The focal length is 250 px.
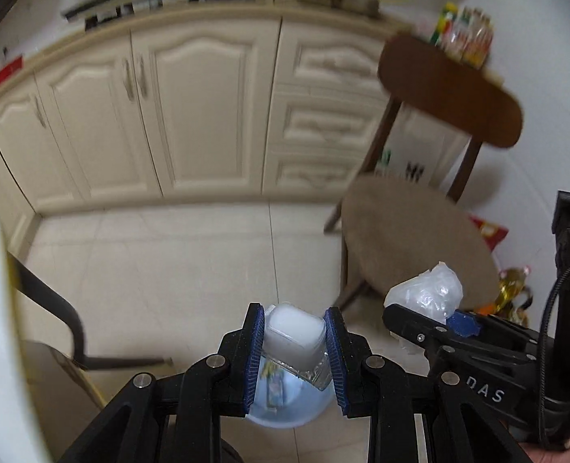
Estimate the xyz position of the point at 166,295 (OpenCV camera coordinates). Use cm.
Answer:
(-42.6, 22.1, 84.3)

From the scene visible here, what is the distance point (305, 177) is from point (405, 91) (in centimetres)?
57.4

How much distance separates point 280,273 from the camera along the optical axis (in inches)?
38.23

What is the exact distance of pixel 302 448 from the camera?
596 millimetres

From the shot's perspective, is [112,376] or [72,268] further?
[72,268]

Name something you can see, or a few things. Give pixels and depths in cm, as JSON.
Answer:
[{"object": "small white cup", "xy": [292, 333], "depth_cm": 10.9}, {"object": "tiled floor", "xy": [179, 266], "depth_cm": 92.0}, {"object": "brown chair", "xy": [418, 233], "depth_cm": 56.4}, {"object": "light blue bin", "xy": [287, 408], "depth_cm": 61.4}]

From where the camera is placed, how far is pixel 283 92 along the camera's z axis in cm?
73.8

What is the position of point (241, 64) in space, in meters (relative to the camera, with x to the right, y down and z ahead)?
(-0.131, -0.494, 0.646)

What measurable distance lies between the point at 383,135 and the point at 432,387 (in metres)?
0.721

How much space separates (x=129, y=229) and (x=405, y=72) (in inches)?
44.36

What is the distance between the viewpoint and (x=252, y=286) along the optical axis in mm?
920

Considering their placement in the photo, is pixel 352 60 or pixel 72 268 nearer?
pixel 352 60

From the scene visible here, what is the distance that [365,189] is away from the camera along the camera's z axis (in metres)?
0.642

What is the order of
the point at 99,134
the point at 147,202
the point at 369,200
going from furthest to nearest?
the point at 147,202, the point at 99,134, the point at 369,200

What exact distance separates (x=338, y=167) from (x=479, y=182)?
24.47 inches

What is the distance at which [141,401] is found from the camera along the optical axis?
5.4 cm

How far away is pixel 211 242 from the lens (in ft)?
3.300

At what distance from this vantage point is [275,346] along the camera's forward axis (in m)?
0.112
